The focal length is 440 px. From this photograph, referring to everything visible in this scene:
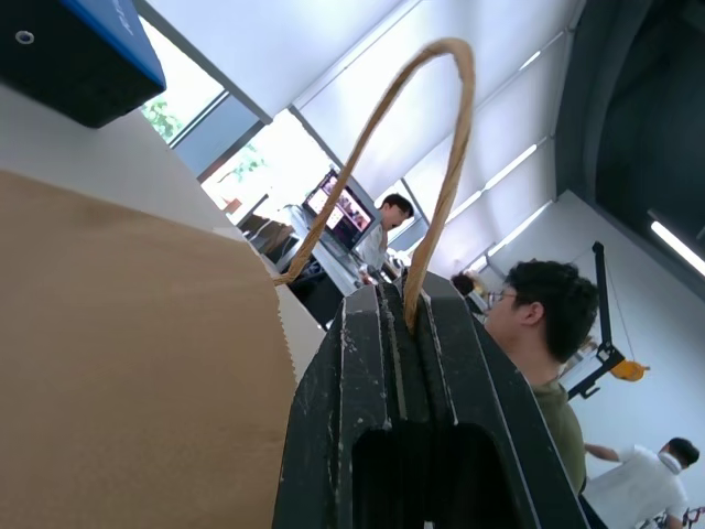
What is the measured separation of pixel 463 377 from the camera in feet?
0.197

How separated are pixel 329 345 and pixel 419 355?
0.014m

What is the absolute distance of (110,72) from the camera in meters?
0.425

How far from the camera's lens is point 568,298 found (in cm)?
86.8

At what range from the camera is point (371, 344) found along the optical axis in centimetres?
6.6

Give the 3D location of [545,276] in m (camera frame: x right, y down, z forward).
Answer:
(0.400, 0.023, 0.898)

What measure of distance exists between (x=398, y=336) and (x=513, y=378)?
0.018 m

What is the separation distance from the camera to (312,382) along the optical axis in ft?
0.208

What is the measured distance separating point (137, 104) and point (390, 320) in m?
0.518

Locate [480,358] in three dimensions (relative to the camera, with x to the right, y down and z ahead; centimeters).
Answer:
(1.9, 1.4, 6.3)

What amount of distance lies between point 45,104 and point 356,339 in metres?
0.514

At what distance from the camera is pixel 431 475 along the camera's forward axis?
6.1cm

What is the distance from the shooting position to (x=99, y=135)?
1.623ft

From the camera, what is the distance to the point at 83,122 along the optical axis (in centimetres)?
47.2

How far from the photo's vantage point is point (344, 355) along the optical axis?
64 mm

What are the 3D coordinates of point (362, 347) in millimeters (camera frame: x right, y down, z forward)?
(2, 12, 66)
